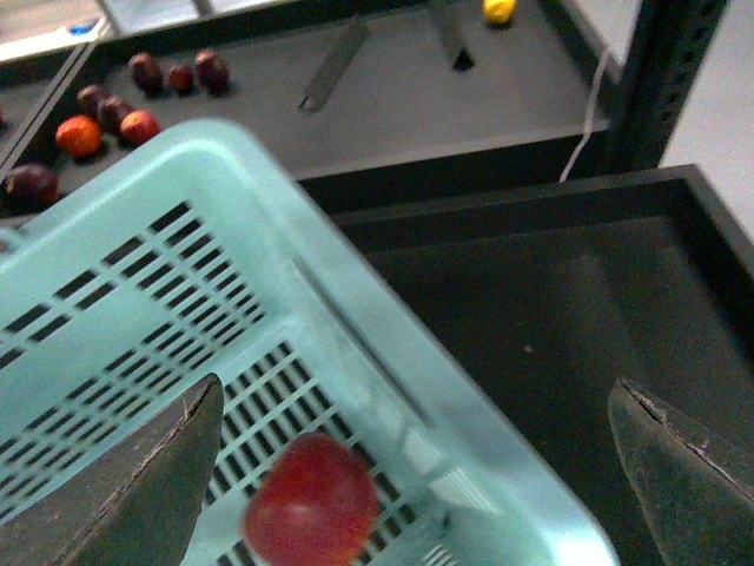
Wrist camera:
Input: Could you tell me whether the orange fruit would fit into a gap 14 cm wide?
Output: yes
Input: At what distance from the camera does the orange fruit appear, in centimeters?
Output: around 100.2 cm
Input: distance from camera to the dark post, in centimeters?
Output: around 54.4 cm
